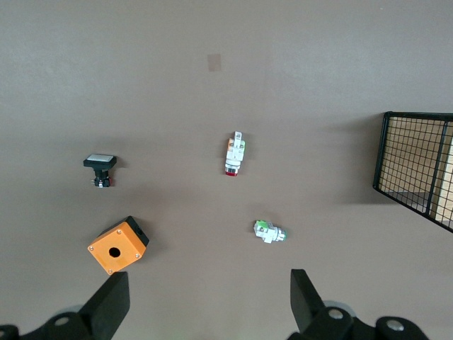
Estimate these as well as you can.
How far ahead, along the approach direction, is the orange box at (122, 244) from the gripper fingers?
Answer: 33.7 cm
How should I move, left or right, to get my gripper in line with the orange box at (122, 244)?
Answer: Left
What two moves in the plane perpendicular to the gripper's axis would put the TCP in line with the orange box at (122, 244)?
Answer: Left by 18.9 cm and down by 10.0 cm
